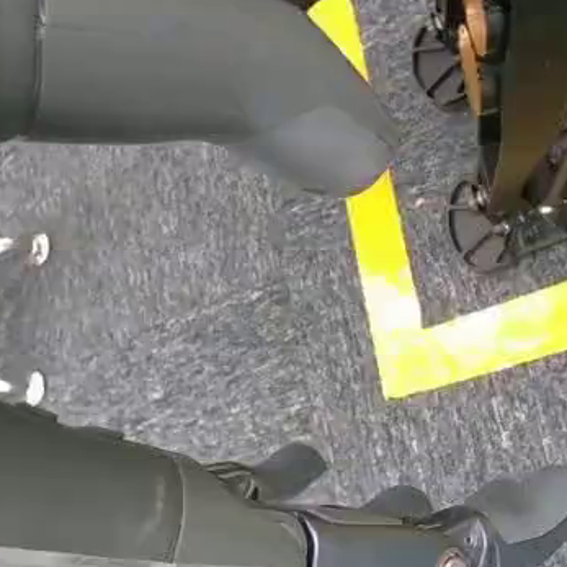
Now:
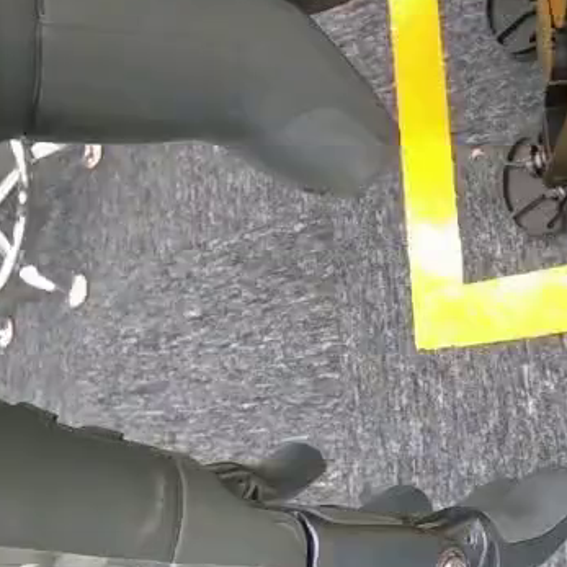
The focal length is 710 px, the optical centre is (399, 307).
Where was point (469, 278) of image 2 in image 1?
[428, 322]
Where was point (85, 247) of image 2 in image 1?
[40, 344]
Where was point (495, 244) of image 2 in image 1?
[449, 285]
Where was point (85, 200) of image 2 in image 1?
[36, 297]
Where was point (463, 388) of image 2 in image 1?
[435, 431]
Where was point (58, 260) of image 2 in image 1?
[12, 361]
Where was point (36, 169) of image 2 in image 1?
out of view
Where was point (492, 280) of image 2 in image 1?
[450, 320]
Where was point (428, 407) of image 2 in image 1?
[404, 455]
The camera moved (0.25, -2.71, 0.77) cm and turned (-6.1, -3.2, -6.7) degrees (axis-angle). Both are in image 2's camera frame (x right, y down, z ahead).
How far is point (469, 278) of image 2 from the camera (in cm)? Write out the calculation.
In image 1: (428, 322)
Lens distortion: small
Without the rotation = (428, 322) rotated by (6.1, 3.2, 6.7) degrees = (470, 252)
Disparity in y = 252 - 278 = -26 px
Pixels from centre = 252 - 307 = -55 px
Depth = (focal length * move down - pixels from centre * move ahead) / disparity = (710 * (-2.71) - (-55) * 0.77) / (-26) = (-1924.1 - (-42.35)) / (-26) = -1881.75 / (-26) = 72.4 cm
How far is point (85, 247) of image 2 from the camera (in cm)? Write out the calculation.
In image 1: (40, 344)
Lens distortion: small
Without the rotation = (40, 344) rotated by (6.1, 3.2, 6.7) degrees = (90, 230)
Disparity in y = 230 - 247 = -17 px
Pixels from centre = 230 - 307 = -77 px
Depth = (focal length * move down - pixels from centre * move ahead) / disparity = (710 * (-2.71) - (-77) * 0.77) / (-17) = (-1924.1 - (-59.29)) / (-17) = -1864.81 / (-17) = 109.7 cm
